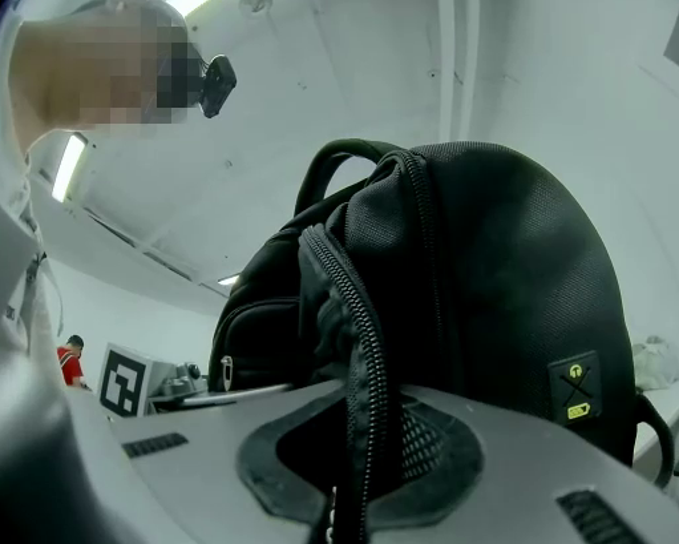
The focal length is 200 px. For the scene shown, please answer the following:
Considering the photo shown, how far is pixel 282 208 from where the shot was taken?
2837 mm

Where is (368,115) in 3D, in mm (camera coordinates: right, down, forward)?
(242, -1580, 1732)

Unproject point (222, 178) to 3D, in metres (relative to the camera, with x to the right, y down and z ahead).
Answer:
(-1.473, -1.154, 2.278)

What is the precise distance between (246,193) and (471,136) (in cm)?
273.1

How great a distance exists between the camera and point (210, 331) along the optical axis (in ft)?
14.029

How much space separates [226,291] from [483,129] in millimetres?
5772

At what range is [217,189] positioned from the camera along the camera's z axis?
2400 mm

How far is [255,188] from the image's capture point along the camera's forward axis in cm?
246.8

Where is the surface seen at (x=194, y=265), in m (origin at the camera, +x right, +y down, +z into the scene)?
(-3.050, -0.171, 3.863)

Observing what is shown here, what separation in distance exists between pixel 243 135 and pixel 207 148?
1.512 ft

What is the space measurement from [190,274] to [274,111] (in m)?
3.848

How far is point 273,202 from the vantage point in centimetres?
272.6

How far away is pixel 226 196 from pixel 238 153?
69.4cm

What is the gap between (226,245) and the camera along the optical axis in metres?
3.439

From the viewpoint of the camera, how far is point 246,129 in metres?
1.794

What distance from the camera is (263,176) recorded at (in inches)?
91.55

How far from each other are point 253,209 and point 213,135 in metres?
1.162

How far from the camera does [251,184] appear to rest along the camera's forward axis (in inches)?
94.74
